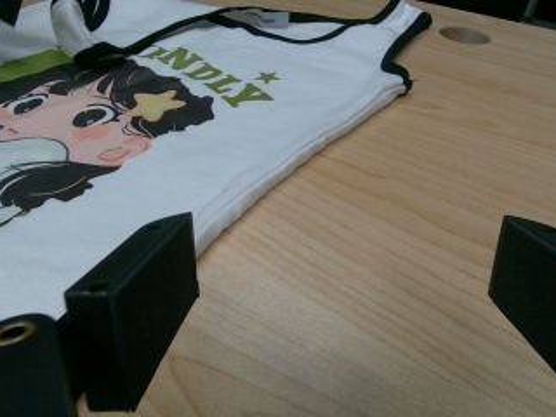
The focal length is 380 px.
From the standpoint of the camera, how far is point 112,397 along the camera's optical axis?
0.066m

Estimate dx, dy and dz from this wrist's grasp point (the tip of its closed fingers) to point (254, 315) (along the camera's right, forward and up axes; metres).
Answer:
(-0.026, 0.025, -0.032)

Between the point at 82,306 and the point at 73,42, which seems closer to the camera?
the point at 82,306

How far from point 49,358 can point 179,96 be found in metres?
0.219

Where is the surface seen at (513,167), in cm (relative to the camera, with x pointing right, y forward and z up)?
(13.2, 20.0, 2.3)

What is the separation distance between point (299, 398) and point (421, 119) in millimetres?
190

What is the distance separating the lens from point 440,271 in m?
0.149

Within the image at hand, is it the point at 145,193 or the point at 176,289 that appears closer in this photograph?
the point at 176,289

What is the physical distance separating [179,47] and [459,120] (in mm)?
217

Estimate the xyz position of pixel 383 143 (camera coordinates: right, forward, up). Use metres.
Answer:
(0.062, 0.216, 0.038)

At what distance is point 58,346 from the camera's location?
56 millimetres

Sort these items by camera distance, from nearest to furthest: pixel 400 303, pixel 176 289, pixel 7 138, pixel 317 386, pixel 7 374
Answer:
pixel 7 374, pixel 176 289, pixel 317 386, pixel 400 303, pixel 7 138

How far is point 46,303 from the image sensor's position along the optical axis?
13.8 cm

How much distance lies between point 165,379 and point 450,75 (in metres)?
0.287

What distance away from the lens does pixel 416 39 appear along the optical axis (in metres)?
0.345

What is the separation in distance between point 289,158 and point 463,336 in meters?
0.113

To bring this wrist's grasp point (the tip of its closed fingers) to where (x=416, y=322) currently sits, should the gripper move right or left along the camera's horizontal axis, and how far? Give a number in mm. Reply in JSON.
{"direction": "right", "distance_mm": 32}

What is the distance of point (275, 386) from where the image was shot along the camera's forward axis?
0.388ft

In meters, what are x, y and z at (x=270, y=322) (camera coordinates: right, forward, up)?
(-0.002, 0.134, -0.040)

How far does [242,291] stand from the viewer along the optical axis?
0.144 meters

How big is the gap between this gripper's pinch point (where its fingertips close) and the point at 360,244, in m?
0.053

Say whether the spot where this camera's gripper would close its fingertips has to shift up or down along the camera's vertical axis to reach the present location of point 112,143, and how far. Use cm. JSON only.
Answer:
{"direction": "up", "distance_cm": 4.1}

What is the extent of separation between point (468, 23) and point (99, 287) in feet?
1.466

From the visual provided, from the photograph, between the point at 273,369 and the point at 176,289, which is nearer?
the point at 176,289

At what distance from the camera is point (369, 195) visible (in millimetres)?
183

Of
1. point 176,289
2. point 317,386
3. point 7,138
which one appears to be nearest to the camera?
point 176,289

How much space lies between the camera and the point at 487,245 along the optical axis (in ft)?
0.523
